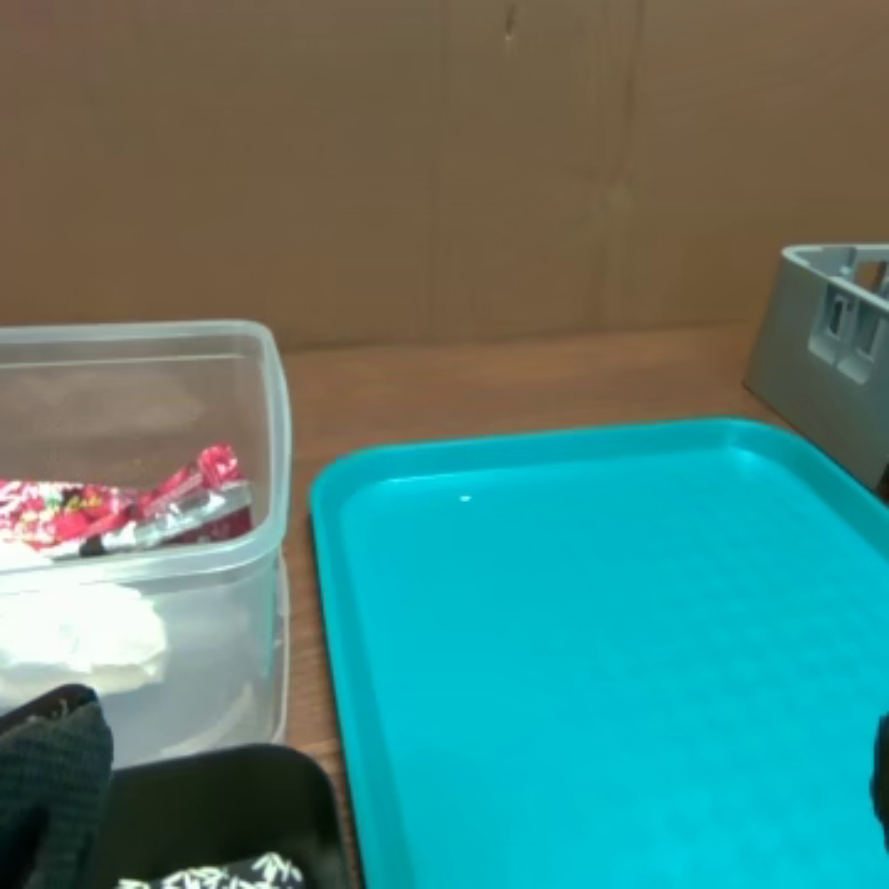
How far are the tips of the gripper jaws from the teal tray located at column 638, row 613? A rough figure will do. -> 11 inches
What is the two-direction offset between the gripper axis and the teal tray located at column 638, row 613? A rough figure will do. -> right by 3 inches, down by 6 inches
